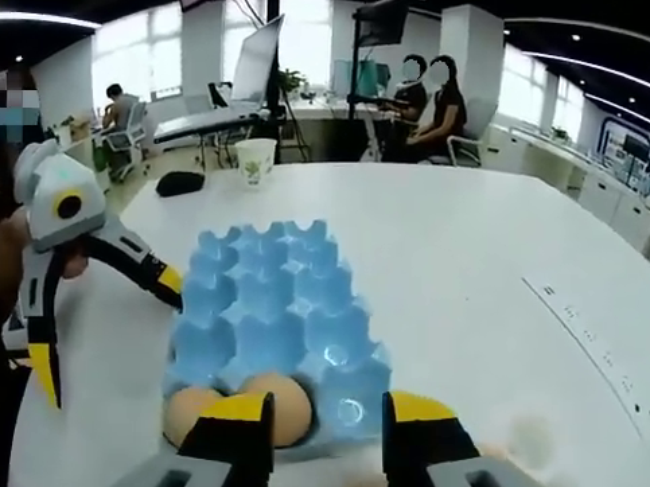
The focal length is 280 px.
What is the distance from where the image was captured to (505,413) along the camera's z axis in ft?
0.42

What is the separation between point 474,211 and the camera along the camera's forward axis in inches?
12.52

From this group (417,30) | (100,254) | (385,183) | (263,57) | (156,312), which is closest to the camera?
(100,254)

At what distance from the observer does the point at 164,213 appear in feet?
1.14

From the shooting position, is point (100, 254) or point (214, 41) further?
point (214, 41)

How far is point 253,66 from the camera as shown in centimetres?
62.1

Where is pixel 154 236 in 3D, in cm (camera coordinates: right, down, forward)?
(-20.9, -1.2, 30.3)

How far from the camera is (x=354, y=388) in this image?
128 mm

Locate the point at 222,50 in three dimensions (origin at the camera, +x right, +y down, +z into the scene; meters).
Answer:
(-1.518, -2.918, 3.331)

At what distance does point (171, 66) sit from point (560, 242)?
4.82m

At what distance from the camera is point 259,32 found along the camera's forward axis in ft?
1.89

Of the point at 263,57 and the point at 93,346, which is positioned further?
the point at 263,57

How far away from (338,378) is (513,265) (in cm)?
21.8

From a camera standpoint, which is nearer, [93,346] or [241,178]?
[93,346]

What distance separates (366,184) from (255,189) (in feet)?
0.50

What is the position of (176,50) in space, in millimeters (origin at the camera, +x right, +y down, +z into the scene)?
(-2220, -2967, 3124)

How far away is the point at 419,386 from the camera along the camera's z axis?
154 mm

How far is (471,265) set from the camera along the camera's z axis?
0.792 ft

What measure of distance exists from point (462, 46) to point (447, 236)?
201.2cm

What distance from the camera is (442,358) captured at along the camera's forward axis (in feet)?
0.56

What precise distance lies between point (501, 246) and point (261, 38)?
2.262 feet

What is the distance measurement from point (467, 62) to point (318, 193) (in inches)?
83.48

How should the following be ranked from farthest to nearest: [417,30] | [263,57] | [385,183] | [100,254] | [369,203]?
[417,30], [263,57], [385,183], [369,203], [100,254]
